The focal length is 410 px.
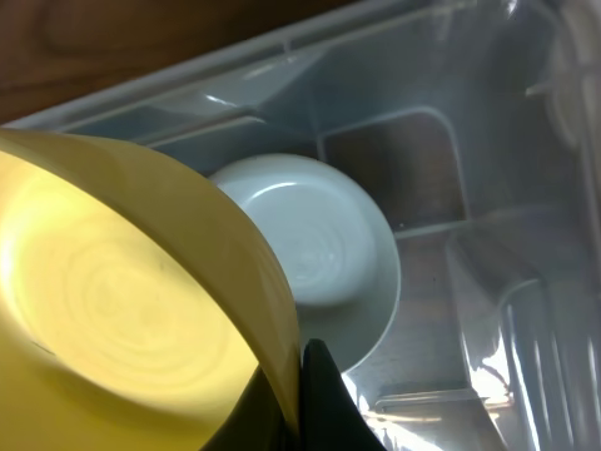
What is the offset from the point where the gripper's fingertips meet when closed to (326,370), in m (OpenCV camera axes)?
(0.007, -0.008, -0.019)

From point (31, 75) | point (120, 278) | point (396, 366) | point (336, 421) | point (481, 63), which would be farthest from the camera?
point (31, 75)

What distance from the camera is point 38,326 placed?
133 mm

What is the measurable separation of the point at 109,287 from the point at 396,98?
0.18m

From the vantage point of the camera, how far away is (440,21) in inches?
8.73

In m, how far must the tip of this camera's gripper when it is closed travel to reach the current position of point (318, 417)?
0.04

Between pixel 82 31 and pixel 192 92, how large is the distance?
92 millimetres

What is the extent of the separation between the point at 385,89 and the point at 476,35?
0.178 ft

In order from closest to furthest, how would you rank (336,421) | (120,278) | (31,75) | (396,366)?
(336,421) → (120,278) → (396,366) → (31,75)

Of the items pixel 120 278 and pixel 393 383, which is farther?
pixel 393 383

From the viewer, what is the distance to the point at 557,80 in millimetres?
215

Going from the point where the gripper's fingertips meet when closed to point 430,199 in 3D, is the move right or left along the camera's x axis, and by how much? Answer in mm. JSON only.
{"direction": "right", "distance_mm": 78}

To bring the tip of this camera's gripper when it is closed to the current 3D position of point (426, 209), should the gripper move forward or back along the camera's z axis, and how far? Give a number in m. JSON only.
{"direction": "forward", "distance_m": 0.146}

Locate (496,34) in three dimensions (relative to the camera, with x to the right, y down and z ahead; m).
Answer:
(0.104, -0.102, 0.216)

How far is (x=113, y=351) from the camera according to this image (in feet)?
0.44

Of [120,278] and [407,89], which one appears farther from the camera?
[407,89]

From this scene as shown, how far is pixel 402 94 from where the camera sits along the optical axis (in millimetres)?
232

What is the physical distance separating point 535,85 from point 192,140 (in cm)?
20.3

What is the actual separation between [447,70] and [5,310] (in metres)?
0.23

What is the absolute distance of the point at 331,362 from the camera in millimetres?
79

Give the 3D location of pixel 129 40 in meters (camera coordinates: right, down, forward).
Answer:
(-0.113, -0.122, 0.264)

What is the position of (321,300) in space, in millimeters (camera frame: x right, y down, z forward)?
(12, 42, 232)

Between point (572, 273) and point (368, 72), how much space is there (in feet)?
0.53

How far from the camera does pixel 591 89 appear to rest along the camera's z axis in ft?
0.70

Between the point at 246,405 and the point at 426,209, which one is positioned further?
the point at 426,209

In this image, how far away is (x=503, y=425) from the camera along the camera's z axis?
0.25 metres

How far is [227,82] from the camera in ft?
0.83
